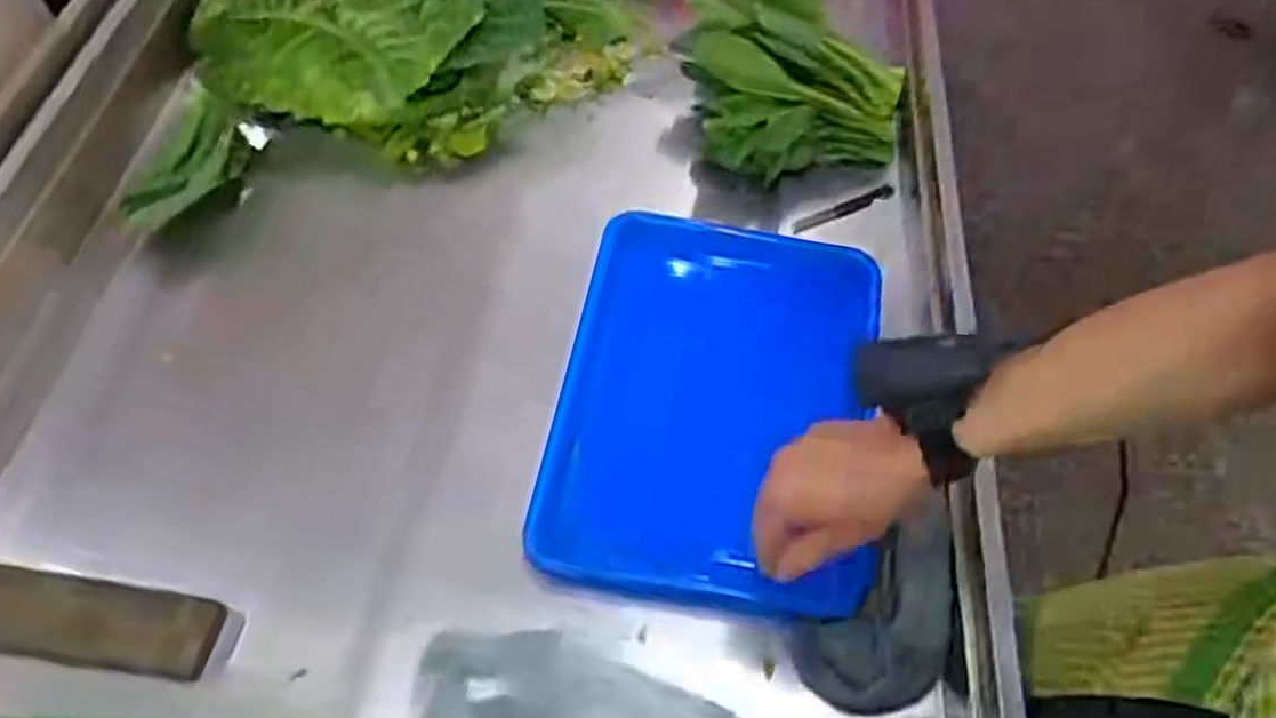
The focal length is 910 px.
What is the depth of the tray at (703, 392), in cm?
72.9
